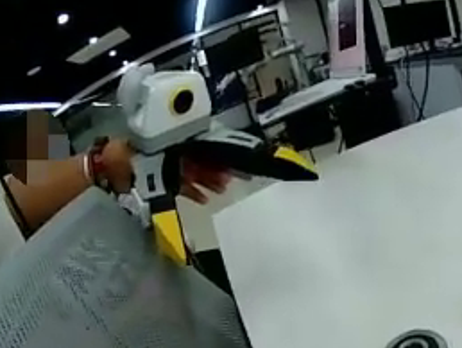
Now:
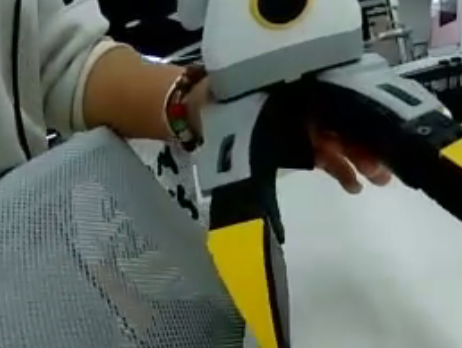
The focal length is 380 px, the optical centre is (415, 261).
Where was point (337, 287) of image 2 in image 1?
[308, 286]
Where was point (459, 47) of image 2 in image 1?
[361, 70]
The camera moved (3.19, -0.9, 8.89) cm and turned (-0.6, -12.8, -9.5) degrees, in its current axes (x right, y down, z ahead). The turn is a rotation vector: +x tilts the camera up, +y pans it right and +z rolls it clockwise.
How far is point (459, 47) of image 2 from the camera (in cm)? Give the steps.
Same point in image 1: (361, 70)
Lens distortion: too large to triangulate
Estimated depth ≈ 63.2 cm
